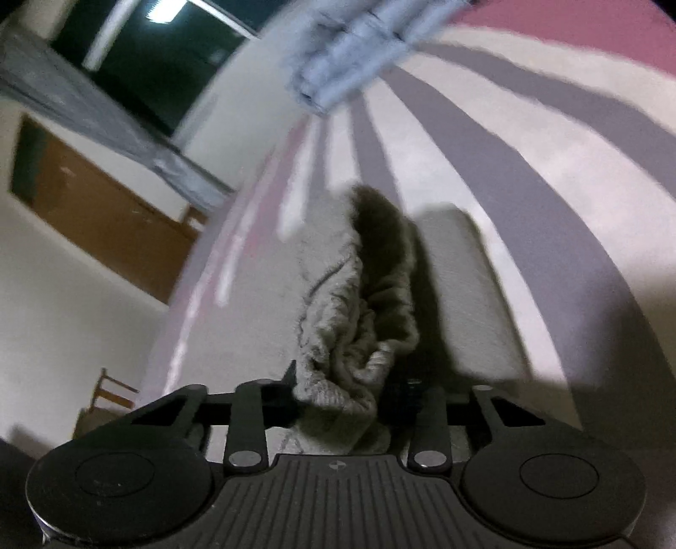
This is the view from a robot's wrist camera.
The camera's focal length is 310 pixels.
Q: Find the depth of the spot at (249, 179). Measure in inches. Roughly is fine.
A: 47
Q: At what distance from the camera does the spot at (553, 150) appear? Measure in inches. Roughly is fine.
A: 7
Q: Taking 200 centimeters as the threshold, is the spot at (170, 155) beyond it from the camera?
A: Nope
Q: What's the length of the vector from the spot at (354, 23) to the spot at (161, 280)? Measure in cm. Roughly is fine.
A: 224
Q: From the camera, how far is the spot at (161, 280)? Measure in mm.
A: 2193
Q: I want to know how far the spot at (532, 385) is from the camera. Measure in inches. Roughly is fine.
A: 5
